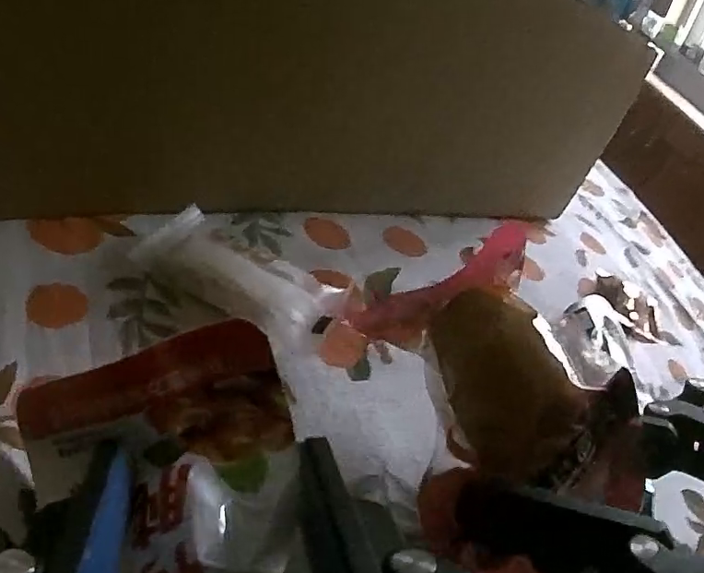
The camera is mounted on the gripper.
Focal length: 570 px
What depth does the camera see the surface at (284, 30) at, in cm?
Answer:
~16.6 centimetres
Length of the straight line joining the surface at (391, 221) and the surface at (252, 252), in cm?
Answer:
~9.0 centimetres
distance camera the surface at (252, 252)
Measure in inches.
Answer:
~7.3 inches
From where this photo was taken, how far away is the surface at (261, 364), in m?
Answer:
~0.116 metres
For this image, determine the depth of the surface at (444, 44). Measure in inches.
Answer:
~7.7 inches
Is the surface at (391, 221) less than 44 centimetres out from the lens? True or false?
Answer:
True
